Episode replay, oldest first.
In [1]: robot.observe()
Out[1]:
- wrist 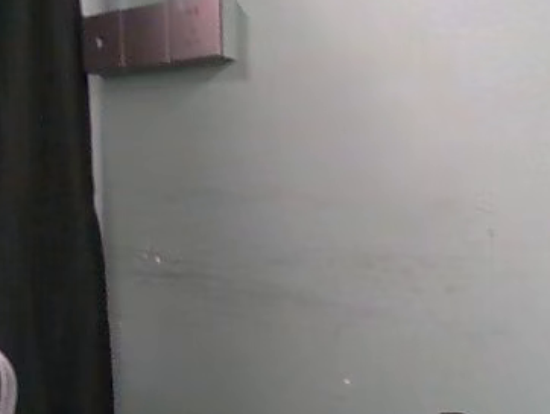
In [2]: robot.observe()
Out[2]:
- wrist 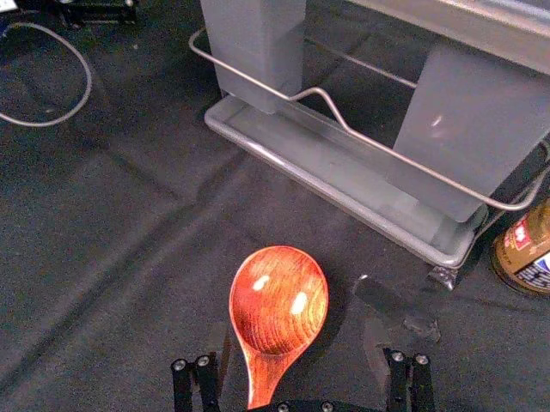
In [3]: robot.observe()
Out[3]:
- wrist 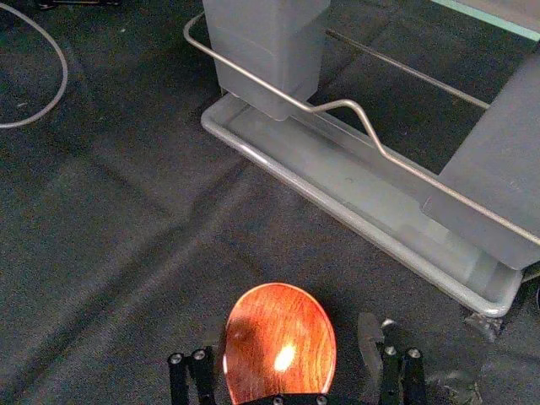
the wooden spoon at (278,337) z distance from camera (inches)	6.7
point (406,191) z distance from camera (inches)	8.9
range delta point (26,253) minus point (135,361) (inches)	1.1
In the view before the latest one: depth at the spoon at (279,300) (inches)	8.1
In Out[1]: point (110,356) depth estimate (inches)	39.4
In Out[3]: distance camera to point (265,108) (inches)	8.2
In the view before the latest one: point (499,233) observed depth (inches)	9.8
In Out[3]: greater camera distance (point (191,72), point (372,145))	point (191,72)
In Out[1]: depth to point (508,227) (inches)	26.8
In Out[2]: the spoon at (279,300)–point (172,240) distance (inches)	3.8
